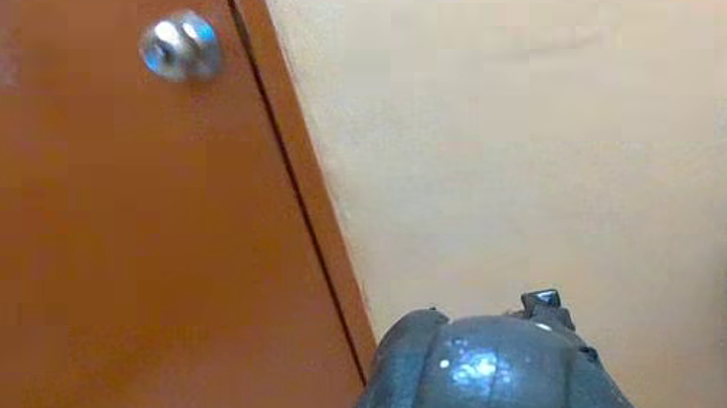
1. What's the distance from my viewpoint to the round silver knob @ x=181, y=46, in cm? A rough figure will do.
Approximately 55 centimetres
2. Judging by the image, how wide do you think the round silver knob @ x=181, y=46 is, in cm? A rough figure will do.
Approximately 7 centimetres
